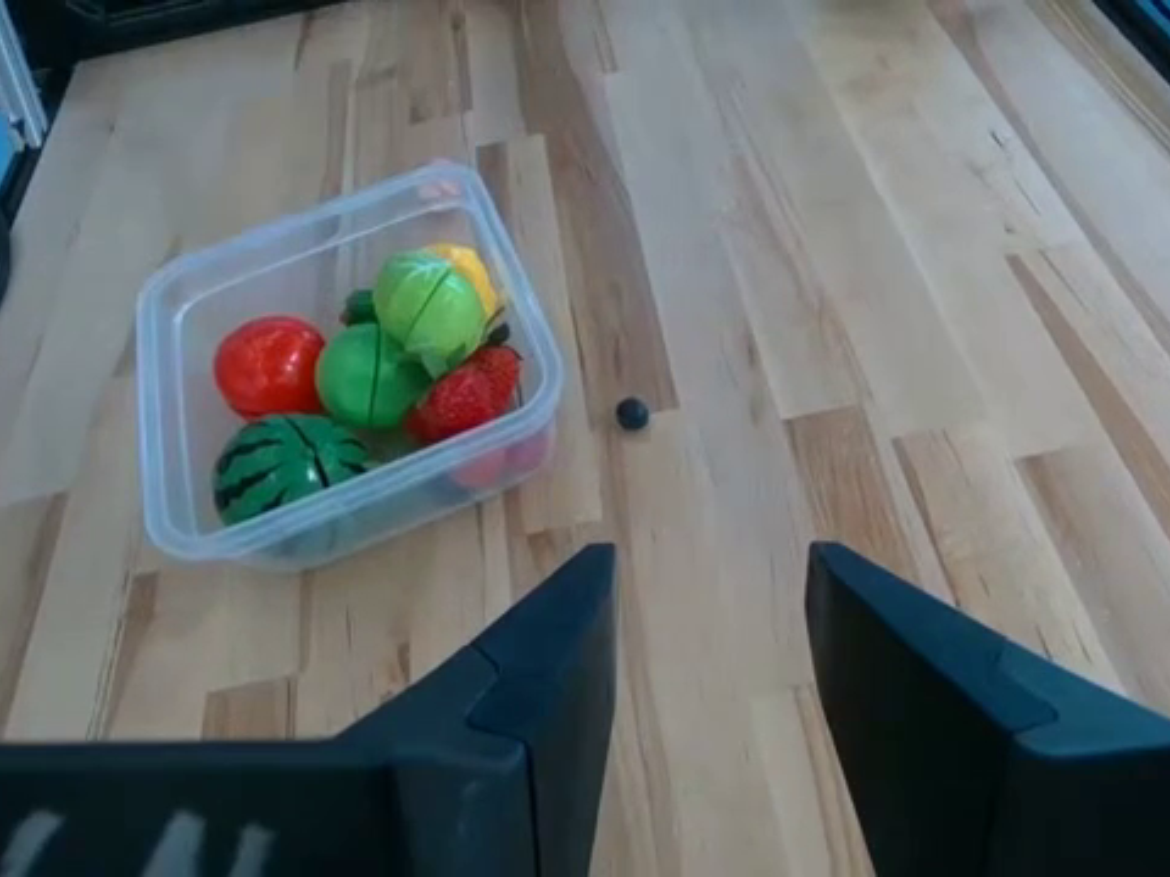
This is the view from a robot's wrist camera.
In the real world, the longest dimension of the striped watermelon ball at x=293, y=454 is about 57 mm.
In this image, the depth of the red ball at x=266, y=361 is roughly 365 mm.
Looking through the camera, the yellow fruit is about 371 mm away.
